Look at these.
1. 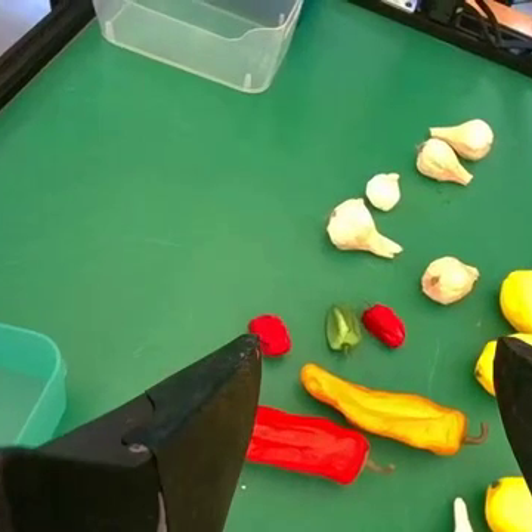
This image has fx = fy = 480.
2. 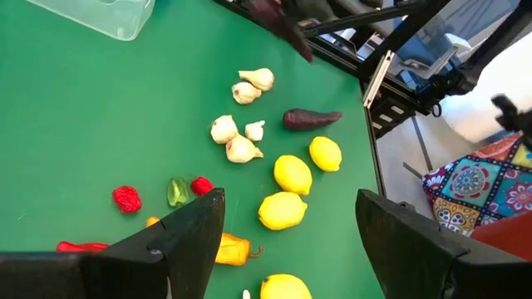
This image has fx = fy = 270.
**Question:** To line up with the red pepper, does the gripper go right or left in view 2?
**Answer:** Left.

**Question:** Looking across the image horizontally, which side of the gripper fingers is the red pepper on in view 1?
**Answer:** Right.

